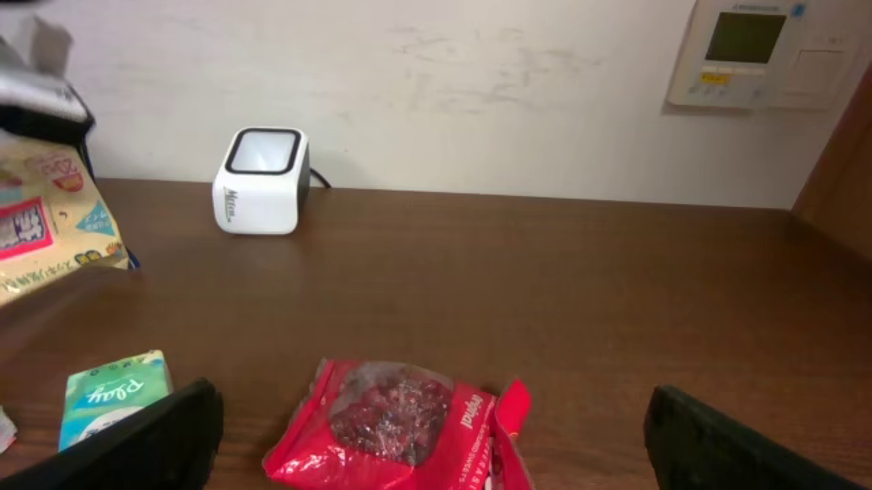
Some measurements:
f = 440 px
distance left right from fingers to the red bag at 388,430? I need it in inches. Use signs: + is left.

+1.0

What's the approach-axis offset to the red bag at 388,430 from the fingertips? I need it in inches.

4.3

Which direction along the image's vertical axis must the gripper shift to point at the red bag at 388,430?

down

